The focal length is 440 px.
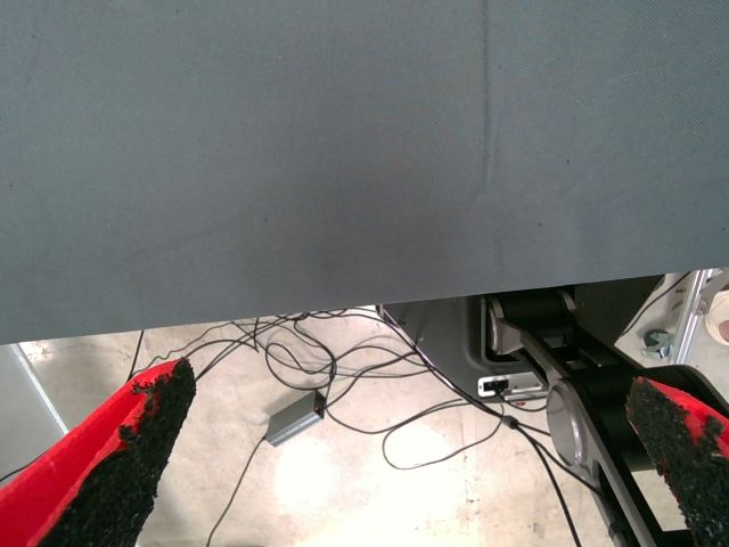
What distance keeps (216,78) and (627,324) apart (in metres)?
1.030

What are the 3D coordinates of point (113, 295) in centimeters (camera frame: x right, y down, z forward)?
(-15.9, 1.1, 26.9)

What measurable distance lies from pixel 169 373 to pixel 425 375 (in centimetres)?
141.5

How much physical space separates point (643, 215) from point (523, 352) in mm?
632

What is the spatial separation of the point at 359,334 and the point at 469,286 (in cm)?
110.0

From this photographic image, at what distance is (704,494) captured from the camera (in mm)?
75

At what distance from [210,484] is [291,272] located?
1.717 m

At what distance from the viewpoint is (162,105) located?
22.0 cm

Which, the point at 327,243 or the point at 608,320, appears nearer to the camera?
the point at 327,243

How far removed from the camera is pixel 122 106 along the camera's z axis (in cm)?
21.9

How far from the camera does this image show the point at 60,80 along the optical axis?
0.212 metres

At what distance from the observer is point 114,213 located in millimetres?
245

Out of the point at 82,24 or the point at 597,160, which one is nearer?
the point at 82,24

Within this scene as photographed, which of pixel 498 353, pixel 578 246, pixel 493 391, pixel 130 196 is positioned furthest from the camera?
pixel 493 391

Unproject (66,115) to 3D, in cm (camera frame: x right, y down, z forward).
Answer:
(-15.3, -8.1, 22.0)

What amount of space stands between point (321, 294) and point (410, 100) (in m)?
0.123

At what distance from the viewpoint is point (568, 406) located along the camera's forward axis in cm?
55.3

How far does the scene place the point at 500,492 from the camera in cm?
177.5

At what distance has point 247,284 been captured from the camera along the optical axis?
270mm

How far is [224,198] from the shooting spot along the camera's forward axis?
0.245 m

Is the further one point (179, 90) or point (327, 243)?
point (327, 243)

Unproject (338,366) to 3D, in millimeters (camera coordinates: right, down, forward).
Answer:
(-106, 282, 1416)

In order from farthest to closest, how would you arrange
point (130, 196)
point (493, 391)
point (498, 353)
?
point (493, 391)
point (498, 353)
point (130, 196)
